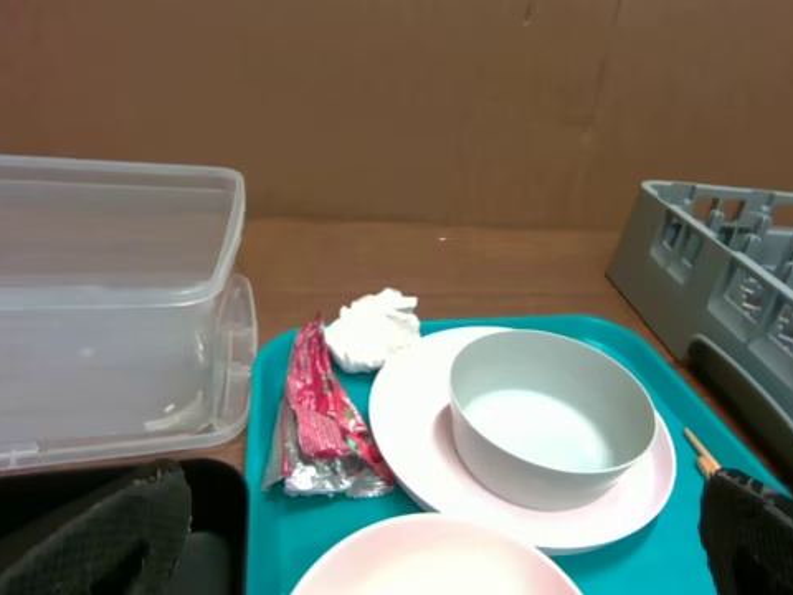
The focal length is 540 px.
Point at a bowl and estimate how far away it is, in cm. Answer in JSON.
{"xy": [550, 405], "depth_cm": 36.3}
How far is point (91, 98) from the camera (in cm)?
49.8
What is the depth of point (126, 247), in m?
0.404
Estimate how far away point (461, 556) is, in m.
0.228
